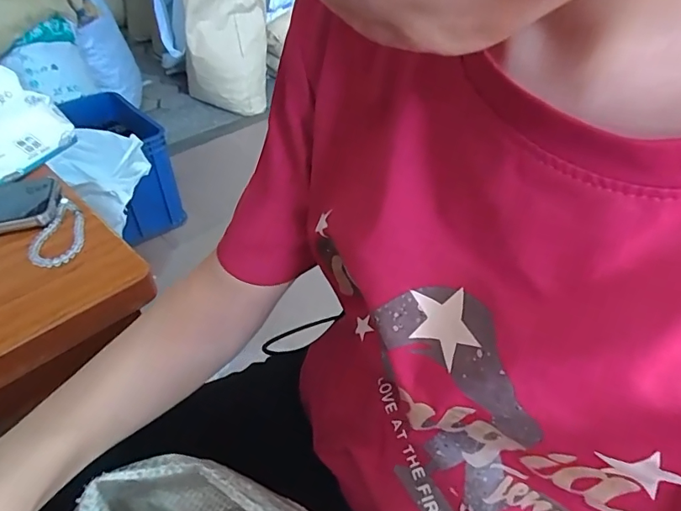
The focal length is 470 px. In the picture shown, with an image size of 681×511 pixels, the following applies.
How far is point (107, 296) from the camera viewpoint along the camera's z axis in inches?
16.48

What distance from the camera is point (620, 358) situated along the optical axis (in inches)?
6.04

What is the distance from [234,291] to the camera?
0.344m

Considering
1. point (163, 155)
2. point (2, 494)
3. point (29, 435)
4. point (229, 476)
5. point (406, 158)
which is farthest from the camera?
point (163, 155)

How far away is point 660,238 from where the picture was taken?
0.140m

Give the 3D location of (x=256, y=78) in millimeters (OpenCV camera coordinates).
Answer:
(-354, -742, 1986)

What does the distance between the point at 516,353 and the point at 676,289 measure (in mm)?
60

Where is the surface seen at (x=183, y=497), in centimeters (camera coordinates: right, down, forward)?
(-11.8, 18.2, 35.6)

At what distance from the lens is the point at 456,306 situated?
21.4 centimetres

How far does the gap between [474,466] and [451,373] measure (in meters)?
0.076

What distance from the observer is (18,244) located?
0.468 metres

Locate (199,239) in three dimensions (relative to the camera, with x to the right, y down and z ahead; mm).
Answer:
(-429, -50, 1442)

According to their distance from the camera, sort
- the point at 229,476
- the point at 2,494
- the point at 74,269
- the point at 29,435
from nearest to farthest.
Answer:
1. the point at 2,494
2. the point at 29,435
3. the point at 229,476
4. the point at 74,269

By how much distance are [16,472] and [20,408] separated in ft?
0.776

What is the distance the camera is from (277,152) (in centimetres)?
29.0

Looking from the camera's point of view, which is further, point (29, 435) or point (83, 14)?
point (83, 14)

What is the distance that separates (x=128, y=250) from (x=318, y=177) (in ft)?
0.899

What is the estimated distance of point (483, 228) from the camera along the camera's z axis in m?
0.186

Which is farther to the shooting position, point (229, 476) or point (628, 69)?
point (229, 476)

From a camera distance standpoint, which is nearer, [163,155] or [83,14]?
[163,155]

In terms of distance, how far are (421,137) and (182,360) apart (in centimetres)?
22.2

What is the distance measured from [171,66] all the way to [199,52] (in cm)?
53.0

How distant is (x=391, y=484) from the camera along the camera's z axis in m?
0.319
